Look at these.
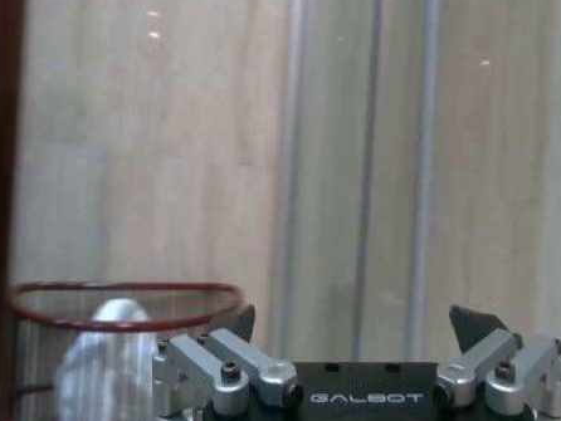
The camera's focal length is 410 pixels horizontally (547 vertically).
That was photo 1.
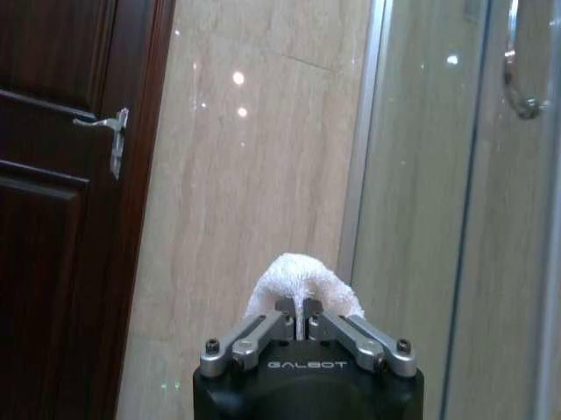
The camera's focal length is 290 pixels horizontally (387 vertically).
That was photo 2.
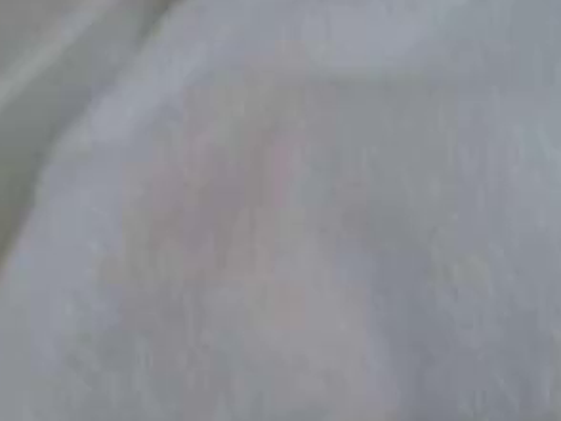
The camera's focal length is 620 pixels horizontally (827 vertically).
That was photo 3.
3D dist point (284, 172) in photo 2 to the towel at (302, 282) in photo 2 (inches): 21.1
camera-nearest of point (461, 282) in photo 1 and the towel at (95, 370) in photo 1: towel at (95, 370) in photo 1
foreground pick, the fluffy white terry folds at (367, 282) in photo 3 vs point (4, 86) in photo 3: fluffy white terry folds at (367, 282) in photo 3
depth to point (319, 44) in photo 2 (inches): 29.0
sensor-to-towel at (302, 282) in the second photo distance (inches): 7.5
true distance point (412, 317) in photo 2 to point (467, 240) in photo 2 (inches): 5.1
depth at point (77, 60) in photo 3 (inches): 14.3
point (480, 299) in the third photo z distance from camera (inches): 8.4
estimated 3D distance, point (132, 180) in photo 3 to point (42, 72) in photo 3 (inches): 5.8
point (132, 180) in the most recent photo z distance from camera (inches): 9.3
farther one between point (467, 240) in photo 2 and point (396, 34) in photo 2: point (396, 34) in photo 2
